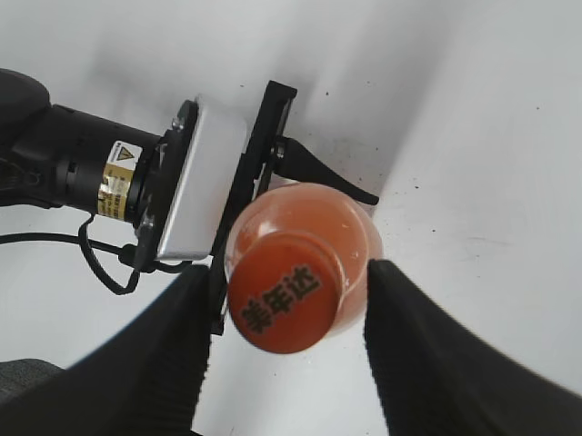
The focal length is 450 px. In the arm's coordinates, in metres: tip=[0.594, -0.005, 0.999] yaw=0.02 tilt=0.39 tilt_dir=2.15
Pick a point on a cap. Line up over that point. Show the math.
Cap: pixel (284, 292)
Going straight down, the gripper lands at: (288, 295)
Gap right in the image ≈ 0.001 m
Gap up in the image ≈ 0.004 m
Image right, in the arm's axes = (cos(yaw), sin(yaw)) = (cos(0.02), sin(0.02)) = (1.000, 0.020)
Image up, in the arm's axes = (-sin(yaw), cos(yaw)) = (-0.020, 1.000)
Move = gap right * image right + gap up * image up = 0.001 * (1.000, 0.020) + 0.004 * (-0.020, 1.000) = (0.001, 0.004) m
Target = tip + move = (0.594, -0.005) + (0.001, 0.004) = (0.595, -0.001) m
Length of the move = sqrt(0.001^2 + 0.004^2) = 0.004 m
Lined up before moving (within 0.02 m)? 0.004 < 0.02, so yes
